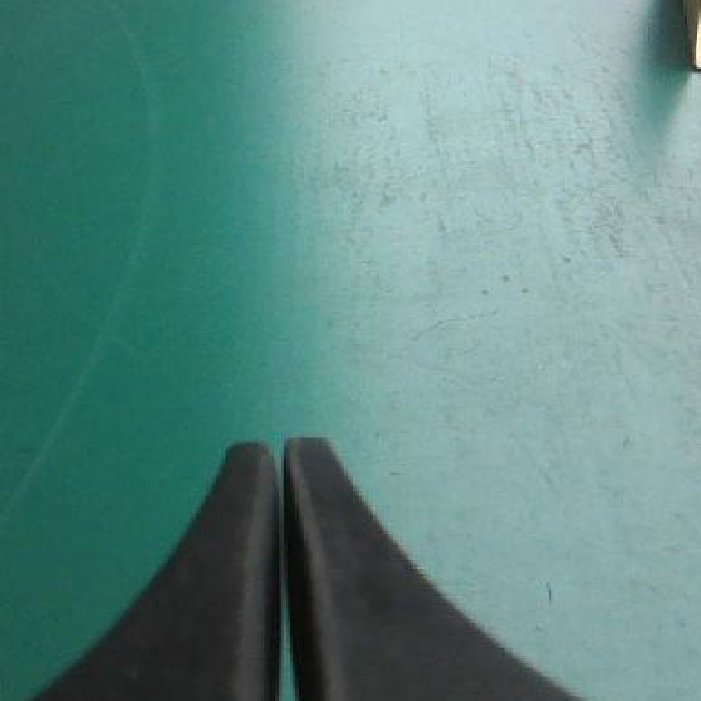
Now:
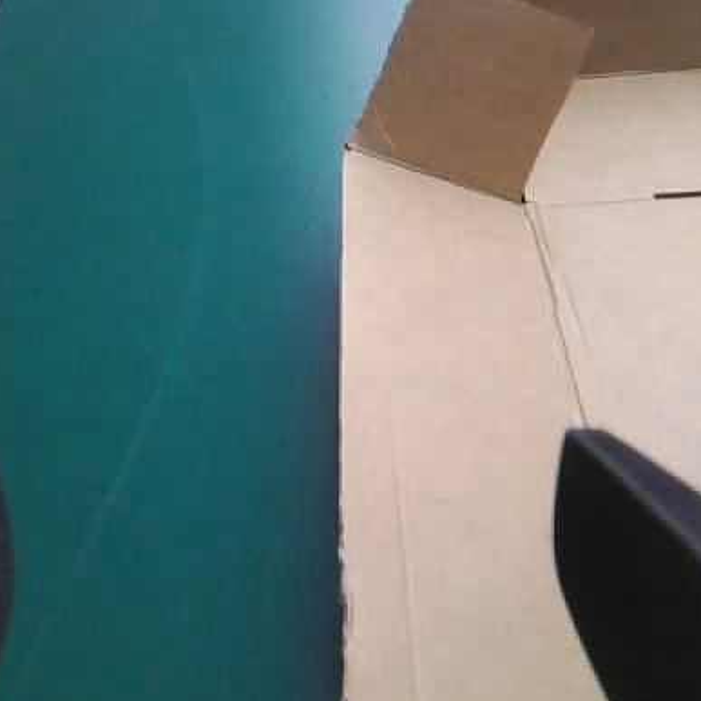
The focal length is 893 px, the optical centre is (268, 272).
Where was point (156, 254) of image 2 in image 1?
[99, 224]
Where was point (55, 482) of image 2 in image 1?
out of view
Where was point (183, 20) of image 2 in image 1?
[135, 3]
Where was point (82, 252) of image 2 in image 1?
[21, 222]
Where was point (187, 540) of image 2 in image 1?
[120, 504]
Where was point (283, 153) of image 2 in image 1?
[233, 129]
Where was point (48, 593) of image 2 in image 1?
out of view
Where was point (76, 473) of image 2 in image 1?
[6, 438]
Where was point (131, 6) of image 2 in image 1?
out of view
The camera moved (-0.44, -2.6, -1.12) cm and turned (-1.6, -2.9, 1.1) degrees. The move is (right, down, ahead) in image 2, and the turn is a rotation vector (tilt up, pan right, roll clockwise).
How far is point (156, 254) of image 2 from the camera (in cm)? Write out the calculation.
Match in image 1: (99, 224)
Lens distortion: small
Corrected for the turn = (99, 224) rotated by (1.6, 2.9, -1.1) degrees = (144, 202)
Shift in y = 202 - 254 = -52 px
Pixels from centre = 202 - 272 = -70 px
Depth = (focal length * move down - pixels from centre * move ahead) / shift = (893 * (-2.6) - (-70) * (-1.12)) / (-52) = (-2321.8 - 78.4) / (-52) = -2400.2 / (-52) = 46.2 cm
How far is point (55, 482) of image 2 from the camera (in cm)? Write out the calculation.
Match in image 1: out of view, so can't triangulate
Estimated depth: about 36.7 cm
